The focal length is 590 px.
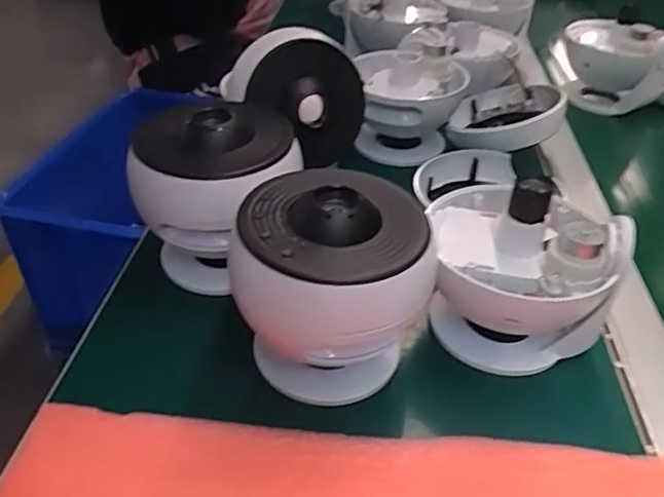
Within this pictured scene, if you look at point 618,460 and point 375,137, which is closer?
point 618,460

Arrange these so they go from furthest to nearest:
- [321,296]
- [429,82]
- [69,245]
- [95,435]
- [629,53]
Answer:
[69,245]
[629,53]
[429,82]
[95,435]
[321,296]

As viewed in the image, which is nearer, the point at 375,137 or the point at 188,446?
the point at 188,446

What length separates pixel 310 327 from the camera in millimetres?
302

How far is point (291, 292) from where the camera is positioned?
28.6 centimetres

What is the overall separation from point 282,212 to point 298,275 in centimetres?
5.2

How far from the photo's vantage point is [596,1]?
3.517 feet

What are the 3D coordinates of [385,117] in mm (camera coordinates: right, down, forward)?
(49, -120, 538)

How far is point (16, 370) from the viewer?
1.427 metres

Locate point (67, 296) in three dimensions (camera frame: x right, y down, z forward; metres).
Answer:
(-0.400, 0.072, 0.889)

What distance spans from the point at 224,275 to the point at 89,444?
0.506ft

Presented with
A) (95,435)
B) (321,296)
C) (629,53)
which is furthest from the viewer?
(629,53)

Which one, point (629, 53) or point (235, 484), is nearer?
point (235, 484)

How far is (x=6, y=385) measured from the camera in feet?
4.729

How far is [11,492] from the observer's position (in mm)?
290

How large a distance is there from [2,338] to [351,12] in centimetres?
119.7

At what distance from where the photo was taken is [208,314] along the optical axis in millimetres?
415

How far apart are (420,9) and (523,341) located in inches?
19.38

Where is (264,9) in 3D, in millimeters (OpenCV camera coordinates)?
(-131, -466, 1146)

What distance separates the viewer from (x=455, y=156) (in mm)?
501

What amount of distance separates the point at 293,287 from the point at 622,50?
0.535 metres

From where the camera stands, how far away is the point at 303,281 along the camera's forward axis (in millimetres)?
282

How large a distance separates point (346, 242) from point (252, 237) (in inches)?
1.91
